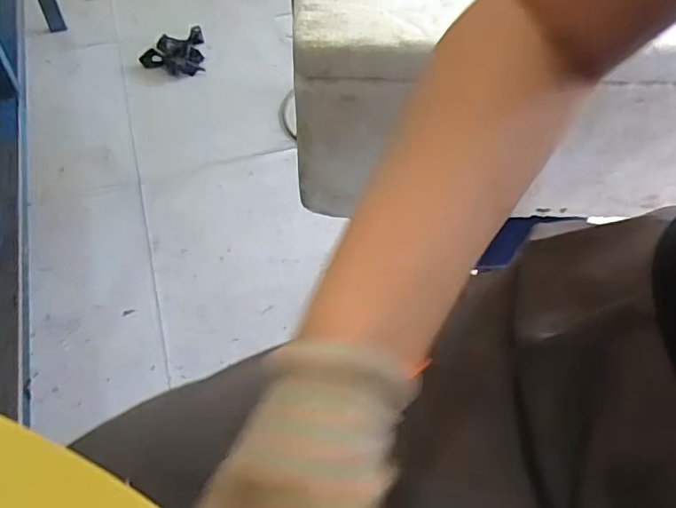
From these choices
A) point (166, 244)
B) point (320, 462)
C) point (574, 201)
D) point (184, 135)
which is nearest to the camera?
point (320, 462)

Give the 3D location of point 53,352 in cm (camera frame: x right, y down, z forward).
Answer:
(-49.8, 17.2, 97.3)

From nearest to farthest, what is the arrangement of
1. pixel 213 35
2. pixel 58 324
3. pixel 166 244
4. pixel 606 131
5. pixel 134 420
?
pixel 134 420, pixel 606 131, pixel 58 324, pixel 166 244, pixel 213 35

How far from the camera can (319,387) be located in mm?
186

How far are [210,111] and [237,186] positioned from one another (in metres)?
0.338

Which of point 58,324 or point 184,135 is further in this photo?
point 184,135

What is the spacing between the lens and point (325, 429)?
18.3 cm

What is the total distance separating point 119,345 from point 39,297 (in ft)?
0.622

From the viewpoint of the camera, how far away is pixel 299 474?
17.6cm

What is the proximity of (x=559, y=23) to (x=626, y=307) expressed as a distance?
145 mm

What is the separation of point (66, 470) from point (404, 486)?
0.237 metres

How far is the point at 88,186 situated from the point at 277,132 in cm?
46.2

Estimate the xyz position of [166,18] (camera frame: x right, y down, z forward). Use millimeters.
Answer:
(-537, -737, 1740)

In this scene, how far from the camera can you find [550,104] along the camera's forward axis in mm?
249

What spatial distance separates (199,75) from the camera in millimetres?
1522

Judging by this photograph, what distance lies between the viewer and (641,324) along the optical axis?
27.8cm

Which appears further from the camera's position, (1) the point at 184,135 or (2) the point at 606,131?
(1) the point at 184,135

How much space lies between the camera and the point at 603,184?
0.533 m

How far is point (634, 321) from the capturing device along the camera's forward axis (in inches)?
11.04

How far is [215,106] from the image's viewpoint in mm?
1453

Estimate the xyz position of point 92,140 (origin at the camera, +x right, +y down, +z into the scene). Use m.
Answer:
(-0.601, -0.277, 1.364)

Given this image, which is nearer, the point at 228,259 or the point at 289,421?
the point at 289,421

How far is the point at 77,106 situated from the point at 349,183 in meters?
1.160
